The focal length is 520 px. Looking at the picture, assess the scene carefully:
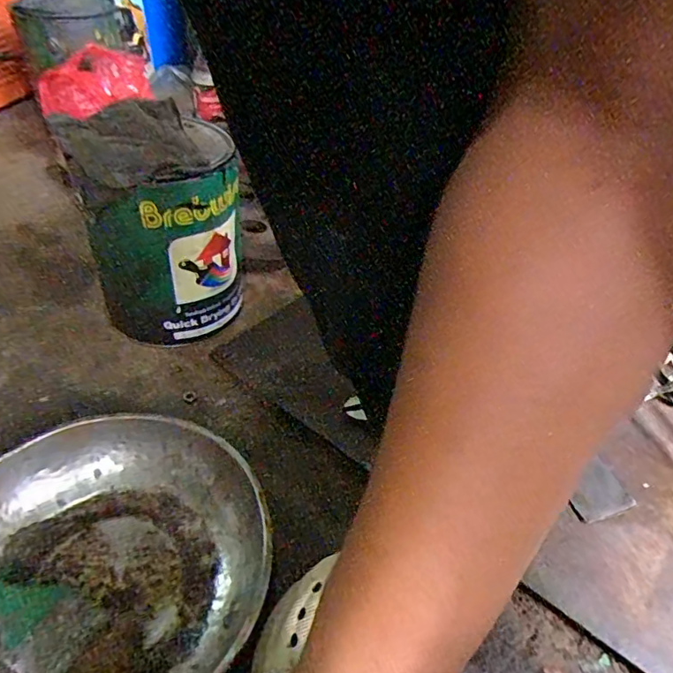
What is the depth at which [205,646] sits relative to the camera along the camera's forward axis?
37.7 centimetres

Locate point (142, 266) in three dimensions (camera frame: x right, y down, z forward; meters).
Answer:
(-0.206, -0.075, 0.556)

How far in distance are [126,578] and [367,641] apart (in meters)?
0.325

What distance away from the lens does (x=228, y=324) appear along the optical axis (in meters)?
0.659

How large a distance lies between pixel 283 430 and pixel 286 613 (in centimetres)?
19.7

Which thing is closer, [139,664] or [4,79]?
[139,664]

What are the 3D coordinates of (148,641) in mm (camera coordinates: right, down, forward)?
(-139, 226, 385)

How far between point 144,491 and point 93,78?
869mm

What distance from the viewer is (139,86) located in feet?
3.415

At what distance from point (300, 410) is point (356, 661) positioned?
1.293ft

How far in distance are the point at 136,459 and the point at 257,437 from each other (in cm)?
11.6

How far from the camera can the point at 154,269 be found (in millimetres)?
561

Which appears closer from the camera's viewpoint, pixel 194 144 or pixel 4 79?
pixel 194 144

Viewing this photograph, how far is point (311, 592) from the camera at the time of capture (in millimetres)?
376

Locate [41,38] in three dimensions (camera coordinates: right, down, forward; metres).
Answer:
(-0.629, -0.635, 1.126)

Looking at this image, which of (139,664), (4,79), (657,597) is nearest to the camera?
(139,664)

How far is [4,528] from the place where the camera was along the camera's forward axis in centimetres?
43.3

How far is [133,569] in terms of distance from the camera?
42.8cm

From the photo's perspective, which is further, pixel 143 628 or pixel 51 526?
pixel 51 526

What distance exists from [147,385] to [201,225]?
0.188 metres

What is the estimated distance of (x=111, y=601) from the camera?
406mm

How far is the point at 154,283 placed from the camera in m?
0.573

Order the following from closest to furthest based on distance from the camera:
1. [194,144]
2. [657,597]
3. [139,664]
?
[139,664], [657,597], [194,144]
